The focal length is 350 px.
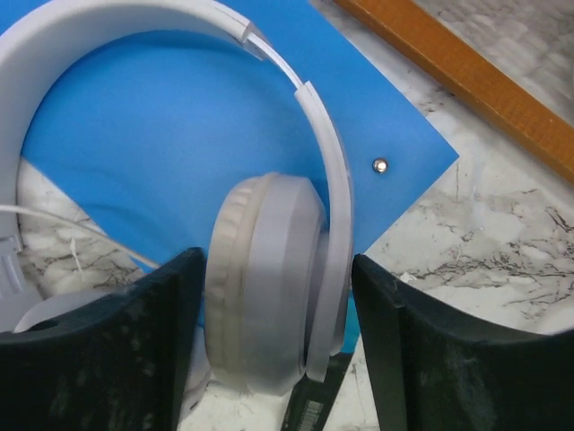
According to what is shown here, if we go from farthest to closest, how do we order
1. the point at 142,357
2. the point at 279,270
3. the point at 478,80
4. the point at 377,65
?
the point at 377,65
the point at 478,80
the point at 279,270
the point at 142,357

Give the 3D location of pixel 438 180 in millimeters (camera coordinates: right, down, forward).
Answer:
(86, -22, 203)

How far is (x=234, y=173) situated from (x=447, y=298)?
0.15m

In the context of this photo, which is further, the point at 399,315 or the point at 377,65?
the point at 377,65

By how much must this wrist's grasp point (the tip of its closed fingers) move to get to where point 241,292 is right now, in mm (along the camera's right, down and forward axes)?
(-9, 3, -42)

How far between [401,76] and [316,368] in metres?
0.16

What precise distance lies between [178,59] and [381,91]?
10.4 centimetres

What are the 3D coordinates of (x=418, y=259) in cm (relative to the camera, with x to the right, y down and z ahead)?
(7.7, 2.5, 21.0)

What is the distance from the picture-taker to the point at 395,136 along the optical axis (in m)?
0.18

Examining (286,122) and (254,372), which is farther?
(286,122)

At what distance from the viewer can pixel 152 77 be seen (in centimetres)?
18.0

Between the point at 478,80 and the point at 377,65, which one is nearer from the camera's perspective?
the point at 478,80

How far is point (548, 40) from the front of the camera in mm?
192

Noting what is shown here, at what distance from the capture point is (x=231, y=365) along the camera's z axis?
0.11 meters

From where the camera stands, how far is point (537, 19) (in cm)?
19.1

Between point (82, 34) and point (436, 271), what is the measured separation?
8.61 inches

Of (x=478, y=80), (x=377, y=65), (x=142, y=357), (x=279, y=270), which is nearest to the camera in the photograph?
(x=142, y=357)

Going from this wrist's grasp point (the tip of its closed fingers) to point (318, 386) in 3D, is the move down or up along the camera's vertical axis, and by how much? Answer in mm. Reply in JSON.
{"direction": "down", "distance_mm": 79}

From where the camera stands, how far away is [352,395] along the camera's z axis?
0.22 meters

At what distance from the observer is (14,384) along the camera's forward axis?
4.8 cm

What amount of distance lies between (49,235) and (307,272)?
169mm

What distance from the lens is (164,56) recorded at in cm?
17.9

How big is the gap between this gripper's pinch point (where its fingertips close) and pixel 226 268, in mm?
43

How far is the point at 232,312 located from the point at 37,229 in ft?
0.52

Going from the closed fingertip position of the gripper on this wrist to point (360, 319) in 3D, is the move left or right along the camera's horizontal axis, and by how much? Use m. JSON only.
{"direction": "right", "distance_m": 0.030}

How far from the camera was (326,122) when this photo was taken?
12.0 centimetres

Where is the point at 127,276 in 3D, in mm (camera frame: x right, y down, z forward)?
(-95, 34, 204)
